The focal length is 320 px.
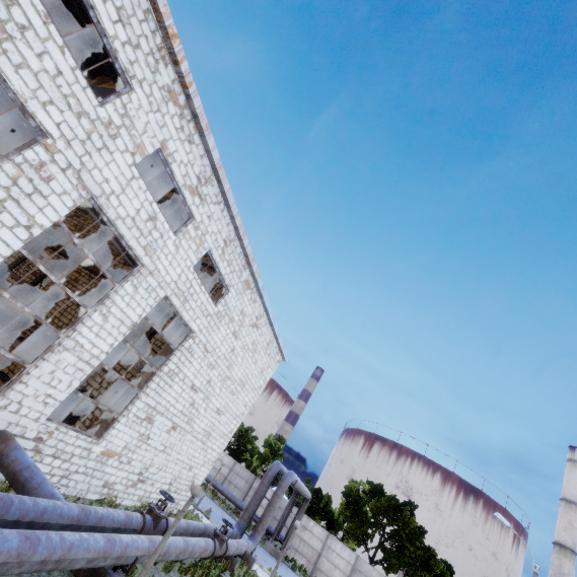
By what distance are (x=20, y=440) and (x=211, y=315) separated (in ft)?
24.8

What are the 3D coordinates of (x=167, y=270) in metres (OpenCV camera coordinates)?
(-4.40, -0.69, 11.64)

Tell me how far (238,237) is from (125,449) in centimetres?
983

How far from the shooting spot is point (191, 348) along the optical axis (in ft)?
47.5

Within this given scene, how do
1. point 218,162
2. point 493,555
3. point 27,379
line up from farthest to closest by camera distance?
point 493,555 > point 218,162 > point 27,379

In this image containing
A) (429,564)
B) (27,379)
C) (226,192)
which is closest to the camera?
(27,379)

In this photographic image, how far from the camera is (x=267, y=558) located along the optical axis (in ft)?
82.4

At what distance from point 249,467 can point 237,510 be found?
531 cm

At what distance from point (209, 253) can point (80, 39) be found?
27.9ft

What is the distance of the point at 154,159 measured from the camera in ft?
42.5

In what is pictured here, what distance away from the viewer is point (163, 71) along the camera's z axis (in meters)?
8.82

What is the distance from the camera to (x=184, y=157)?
34.3ft

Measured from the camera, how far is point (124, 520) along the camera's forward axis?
30.2ft

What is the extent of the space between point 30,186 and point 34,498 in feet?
22.0

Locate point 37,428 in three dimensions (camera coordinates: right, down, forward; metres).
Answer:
(-7.43, 4.09, 9.60)

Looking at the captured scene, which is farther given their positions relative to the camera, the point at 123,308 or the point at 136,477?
the point at 136,477

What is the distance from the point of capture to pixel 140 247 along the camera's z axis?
33.8 feet

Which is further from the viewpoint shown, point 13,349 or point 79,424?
point 13,349

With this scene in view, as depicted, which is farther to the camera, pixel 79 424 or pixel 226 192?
pixel 79 424

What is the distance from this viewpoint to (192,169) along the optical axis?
10.9 metres

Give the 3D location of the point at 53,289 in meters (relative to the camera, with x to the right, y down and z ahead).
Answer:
(-13.61, 0.02, 18.47)

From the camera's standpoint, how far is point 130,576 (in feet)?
31.6

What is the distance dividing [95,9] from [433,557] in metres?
43.6
